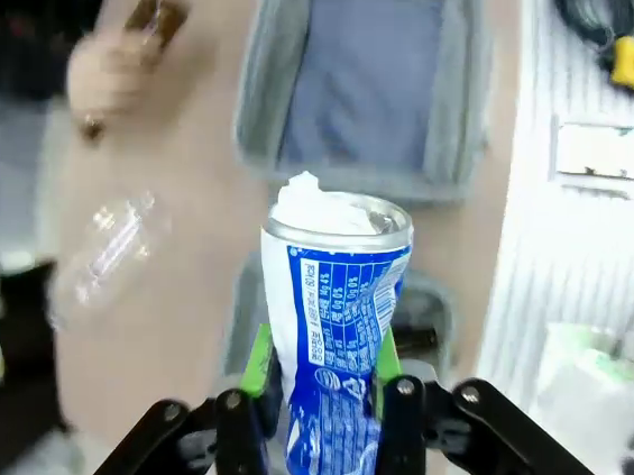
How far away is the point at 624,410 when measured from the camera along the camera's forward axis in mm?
410

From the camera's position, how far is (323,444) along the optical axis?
0.420ft

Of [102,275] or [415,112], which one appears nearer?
[415,112]

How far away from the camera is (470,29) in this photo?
1.311 ft

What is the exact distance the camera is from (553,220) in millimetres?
542

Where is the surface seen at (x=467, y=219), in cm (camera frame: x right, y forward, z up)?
(16.7, 43.2, 2.0)

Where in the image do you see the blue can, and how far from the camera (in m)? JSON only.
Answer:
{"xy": [338, 302], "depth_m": 0.116}

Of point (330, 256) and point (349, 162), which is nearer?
point (330, 256)

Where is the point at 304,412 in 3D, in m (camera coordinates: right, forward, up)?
(-0.004, 0.127, -0.058)

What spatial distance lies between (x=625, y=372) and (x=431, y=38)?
0.533m

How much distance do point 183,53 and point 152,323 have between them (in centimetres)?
36.4

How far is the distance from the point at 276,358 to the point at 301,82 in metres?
0.391

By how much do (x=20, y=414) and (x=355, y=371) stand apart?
71.5 centimetres

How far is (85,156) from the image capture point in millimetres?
516

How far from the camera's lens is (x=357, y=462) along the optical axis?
0.128 meters

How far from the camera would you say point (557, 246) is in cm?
54.2

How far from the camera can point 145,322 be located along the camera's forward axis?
20.03 inches

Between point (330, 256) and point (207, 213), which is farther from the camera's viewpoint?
point (207, 213)
